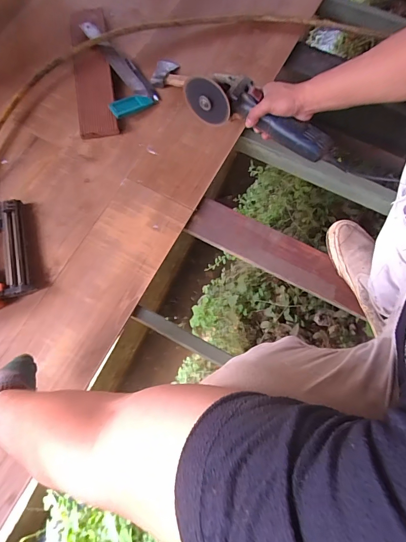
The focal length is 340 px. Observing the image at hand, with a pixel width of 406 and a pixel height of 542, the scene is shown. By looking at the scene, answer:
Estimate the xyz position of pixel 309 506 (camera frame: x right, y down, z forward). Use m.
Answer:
(0.043, 0.094, 0.136)

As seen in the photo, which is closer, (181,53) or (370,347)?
(370,347)

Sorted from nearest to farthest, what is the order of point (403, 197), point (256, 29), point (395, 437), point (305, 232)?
point (395, 437)
point (403, 197)
point (256, 29)
point (305, 232)

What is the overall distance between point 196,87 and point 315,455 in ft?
1.974

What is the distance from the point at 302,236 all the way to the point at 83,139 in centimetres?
132.4

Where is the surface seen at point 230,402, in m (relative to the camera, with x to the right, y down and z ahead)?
(0.016, 0.078, 0.202)

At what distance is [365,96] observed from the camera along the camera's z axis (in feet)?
1.667

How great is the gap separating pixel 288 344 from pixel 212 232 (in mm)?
427

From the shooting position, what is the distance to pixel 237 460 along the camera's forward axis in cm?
16.8

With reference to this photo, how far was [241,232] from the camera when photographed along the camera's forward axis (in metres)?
0.723

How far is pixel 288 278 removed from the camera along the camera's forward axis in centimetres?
69.2

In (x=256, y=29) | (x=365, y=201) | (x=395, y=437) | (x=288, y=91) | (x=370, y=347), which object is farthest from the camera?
(x=256, y=29)

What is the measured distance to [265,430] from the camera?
173 millimetres

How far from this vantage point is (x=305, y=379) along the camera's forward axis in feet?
0.916

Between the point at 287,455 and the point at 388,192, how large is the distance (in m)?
0.715

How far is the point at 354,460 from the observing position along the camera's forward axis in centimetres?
13.5

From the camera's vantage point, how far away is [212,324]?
2094 millimetres

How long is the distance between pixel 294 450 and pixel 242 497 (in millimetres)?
33

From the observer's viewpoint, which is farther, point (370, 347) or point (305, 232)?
point (305, 232)

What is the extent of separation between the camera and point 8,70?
90.7 cm

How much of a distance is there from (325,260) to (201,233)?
266 mm

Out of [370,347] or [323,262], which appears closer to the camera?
[370,347]

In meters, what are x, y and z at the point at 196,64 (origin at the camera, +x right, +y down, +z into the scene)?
(-0.016, -0.525, 0.846)
